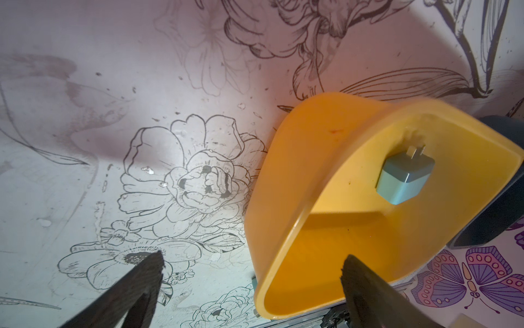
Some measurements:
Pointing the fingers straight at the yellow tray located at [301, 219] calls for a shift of 0.8 inches right and 1.2 inches up.
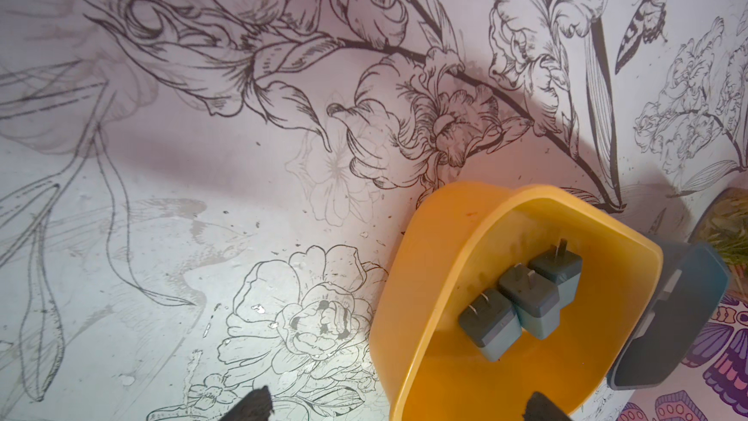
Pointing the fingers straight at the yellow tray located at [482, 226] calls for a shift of 1.4 inches right and 1.5 inches up.
